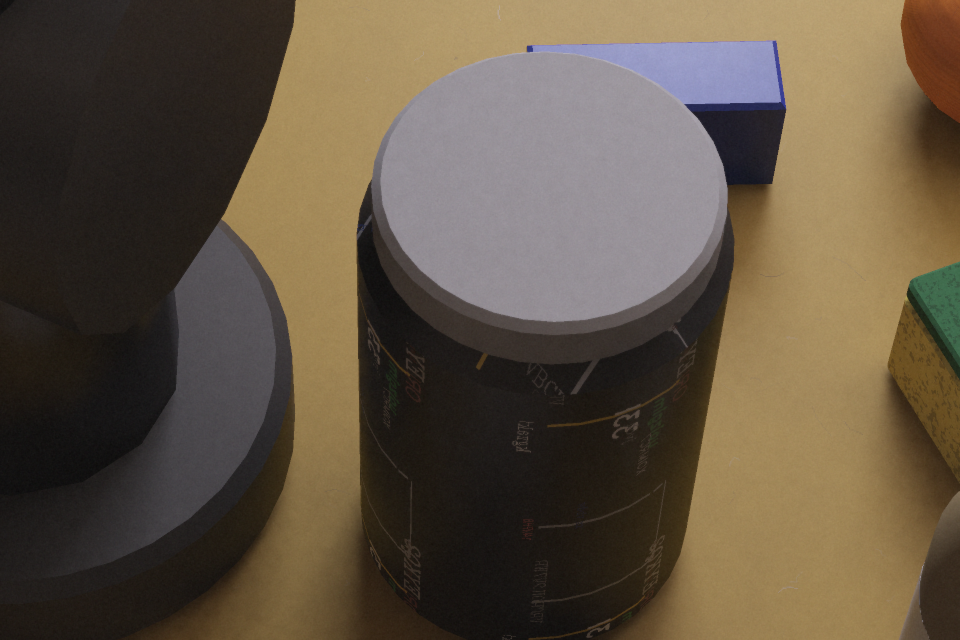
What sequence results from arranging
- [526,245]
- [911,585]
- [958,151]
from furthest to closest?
[958,151] > [911,585] > [526,245]

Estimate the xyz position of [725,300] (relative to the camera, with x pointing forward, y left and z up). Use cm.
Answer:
(60.1, -5.4, 0.4)

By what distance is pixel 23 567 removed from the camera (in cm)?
65.2

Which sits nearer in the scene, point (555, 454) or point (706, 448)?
point (555, 454)

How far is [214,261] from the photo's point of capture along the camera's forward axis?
706 millimetres

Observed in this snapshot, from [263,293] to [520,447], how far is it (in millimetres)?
125

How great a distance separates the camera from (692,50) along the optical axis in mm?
750

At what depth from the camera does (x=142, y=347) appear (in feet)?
2.124

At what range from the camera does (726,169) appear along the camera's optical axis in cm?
76.1

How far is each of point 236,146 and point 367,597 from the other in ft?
0.464

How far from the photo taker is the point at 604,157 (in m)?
0.593

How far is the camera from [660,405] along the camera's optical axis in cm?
60.0

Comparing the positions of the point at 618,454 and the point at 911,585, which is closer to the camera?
the point at 618,454

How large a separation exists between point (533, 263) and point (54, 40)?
0.117 m

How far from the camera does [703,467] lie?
715 mm

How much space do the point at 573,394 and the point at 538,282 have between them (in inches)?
1.04

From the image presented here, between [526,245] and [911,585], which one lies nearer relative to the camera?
[526,245]

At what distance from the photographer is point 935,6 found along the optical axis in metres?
0.750

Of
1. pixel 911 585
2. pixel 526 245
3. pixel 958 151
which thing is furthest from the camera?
pixel 958 151

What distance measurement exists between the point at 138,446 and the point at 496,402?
0.409ft

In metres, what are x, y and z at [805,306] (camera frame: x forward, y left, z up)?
(0.746, -0.090, 0.004)

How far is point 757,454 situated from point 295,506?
123 mm

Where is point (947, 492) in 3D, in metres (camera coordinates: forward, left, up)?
(0.713, -0.123, -0.045)
